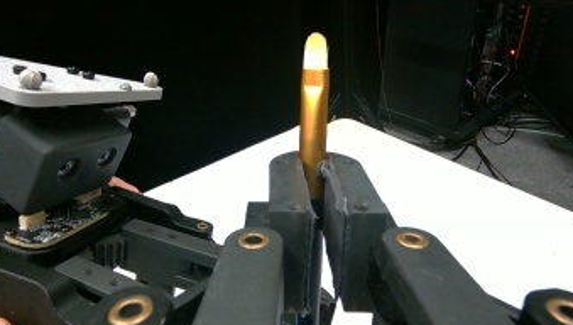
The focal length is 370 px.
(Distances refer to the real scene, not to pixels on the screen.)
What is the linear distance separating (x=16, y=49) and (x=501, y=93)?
6.564ft

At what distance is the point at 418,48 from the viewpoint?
1530mm

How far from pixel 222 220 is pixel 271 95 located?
1126 millimetres

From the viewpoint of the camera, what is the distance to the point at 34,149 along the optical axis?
0.401 feet

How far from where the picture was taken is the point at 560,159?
154.0 centimetres

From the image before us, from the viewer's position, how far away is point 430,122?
1.680 m

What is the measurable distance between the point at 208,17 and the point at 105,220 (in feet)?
3.867

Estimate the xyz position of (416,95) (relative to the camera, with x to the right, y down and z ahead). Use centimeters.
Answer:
(58.2, -29.9, 165.0)

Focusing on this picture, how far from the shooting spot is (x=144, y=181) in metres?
1.233

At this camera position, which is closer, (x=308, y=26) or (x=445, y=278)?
(x=445, y=278)

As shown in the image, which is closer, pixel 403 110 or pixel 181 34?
pixel 181 34

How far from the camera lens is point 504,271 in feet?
1.153

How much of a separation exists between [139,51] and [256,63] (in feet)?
1.521

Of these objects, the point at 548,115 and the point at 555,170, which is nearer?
the point at 555,170

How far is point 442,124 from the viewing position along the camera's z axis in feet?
5.426

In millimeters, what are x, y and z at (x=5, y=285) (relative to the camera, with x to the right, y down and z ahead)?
(-84, 37, 108)

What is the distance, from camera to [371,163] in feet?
1.737
